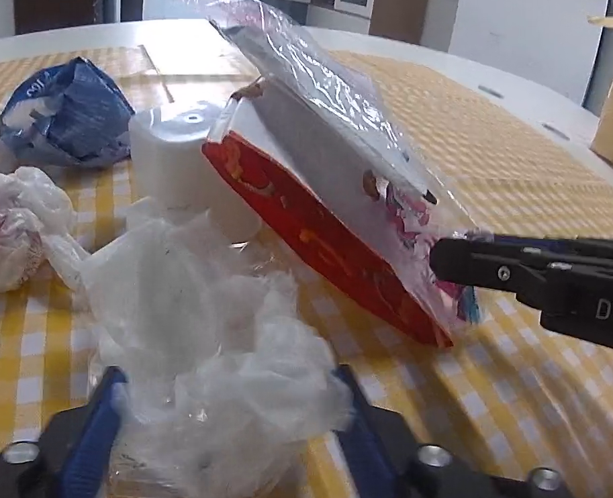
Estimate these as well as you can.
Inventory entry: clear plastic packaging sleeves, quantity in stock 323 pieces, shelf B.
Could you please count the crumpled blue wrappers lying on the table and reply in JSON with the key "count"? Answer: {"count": 1}
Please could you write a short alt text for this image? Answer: A gripper holding a red and white package over a cluttered table with a checked cloth.
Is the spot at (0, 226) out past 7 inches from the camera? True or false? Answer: false
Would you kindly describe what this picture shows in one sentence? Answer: A robot gripper holds a red and white package with clear plastic above a table with a yellow and white checked cloth, where crumpled plastic and a blue wrapper also lie.
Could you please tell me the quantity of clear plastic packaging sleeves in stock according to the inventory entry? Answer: The entry lists 323 pieces in stock.
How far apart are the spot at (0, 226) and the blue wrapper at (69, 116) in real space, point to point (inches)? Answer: about 4.7 inches
